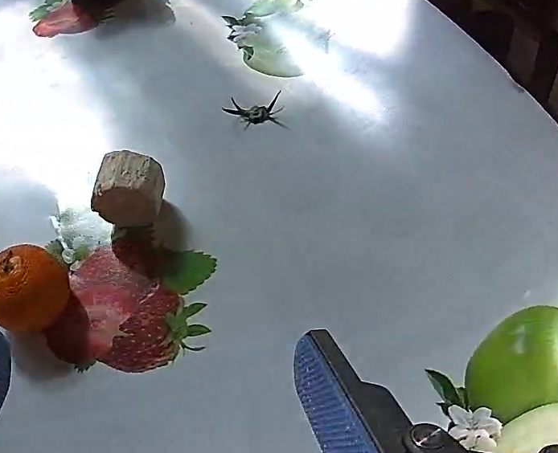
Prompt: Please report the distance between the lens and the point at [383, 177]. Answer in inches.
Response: 8.6 inches

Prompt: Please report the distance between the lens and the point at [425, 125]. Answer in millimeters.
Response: 216 millimeters

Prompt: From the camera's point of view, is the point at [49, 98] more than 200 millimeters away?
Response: yes

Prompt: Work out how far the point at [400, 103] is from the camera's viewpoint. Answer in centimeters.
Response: 22.7 centimeters

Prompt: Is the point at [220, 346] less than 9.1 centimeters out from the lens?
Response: no

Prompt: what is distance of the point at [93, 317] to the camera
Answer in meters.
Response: 0.181 meters

